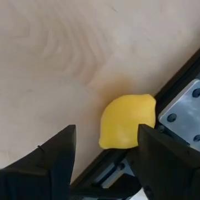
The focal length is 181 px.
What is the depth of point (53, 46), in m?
0.133
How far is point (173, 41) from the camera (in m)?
0.158
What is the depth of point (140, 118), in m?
0.147
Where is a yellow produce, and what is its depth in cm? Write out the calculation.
Position in the image: (126, 122)
Edges: (100, 121), (155, 121)
Apparent size = 155 − 100 = 55 px
Real size ≈ 4.6 cm
Depth = focal length × real size ÷ apparent size = 181 × 4.6 ÷ 55 = 15.1 cm
